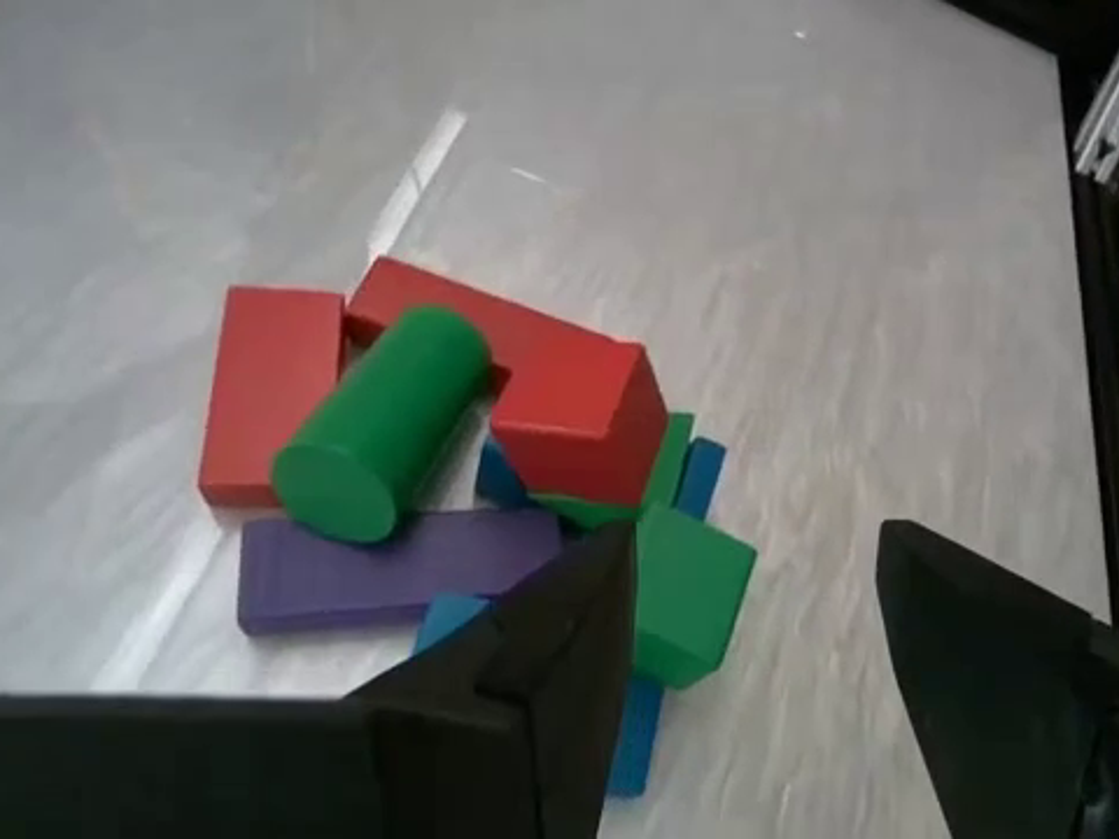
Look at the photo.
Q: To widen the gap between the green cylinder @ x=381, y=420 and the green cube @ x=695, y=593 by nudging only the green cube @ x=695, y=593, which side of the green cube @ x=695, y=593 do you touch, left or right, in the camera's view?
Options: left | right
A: left
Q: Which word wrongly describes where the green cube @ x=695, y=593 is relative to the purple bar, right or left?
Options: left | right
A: left
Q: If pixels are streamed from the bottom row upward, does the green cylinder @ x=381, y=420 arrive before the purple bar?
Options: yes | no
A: no
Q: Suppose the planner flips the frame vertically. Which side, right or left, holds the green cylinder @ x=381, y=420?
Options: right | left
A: left
